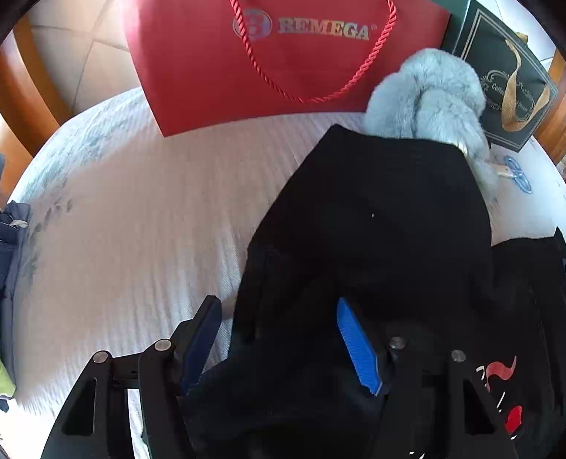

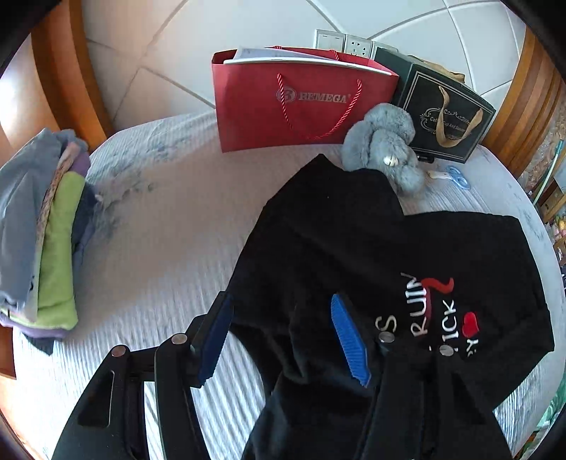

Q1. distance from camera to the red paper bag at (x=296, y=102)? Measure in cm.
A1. 24.6

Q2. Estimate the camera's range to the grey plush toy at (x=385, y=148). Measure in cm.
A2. 24.2

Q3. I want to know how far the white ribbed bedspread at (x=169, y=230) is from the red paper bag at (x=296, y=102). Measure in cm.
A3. 23.0

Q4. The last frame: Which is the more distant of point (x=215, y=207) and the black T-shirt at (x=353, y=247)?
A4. point (x=215, y=207)

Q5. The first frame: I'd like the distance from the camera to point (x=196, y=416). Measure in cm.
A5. 8.5

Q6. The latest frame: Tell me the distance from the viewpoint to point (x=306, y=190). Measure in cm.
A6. 26.0

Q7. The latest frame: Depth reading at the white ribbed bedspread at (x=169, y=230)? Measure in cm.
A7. 23.9

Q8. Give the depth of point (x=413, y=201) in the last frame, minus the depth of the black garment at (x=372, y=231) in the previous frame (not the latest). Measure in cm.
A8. 14.1

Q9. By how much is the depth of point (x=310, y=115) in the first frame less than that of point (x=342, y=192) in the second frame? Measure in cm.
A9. 6.1

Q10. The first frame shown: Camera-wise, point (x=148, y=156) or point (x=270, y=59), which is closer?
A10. point (x=270, y=59)

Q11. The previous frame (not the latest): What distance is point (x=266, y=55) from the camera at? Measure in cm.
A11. 13.2

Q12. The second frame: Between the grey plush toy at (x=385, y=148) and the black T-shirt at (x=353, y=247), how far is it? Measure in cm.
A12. 14.2

